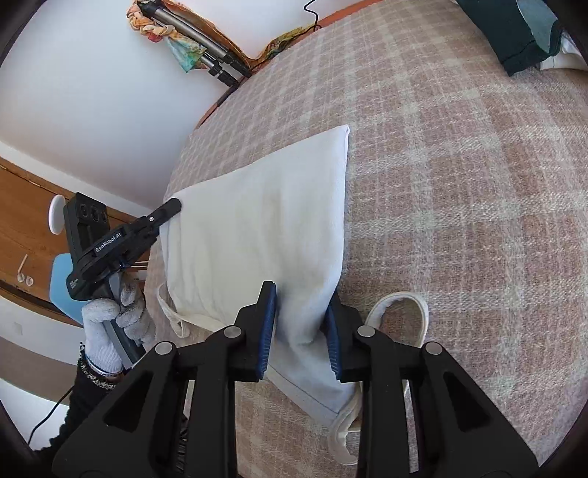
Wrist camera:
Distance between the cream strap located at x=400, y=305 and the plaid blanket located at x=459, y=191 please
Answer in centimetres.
roughly 7.0cm
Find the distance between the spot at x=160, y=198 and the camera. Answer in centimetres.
Roughly 123.6cm from the viewpoint.
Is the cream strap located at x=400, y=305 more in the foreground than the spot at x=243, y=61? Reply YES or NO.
YES.
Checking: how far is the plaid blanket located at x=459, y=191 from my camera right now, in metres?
Its depth is about 0.100m.
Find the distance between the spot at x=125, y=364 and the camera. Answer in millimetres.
178mm.
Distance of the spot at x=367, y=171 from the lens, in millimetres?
Looks like 144mm.
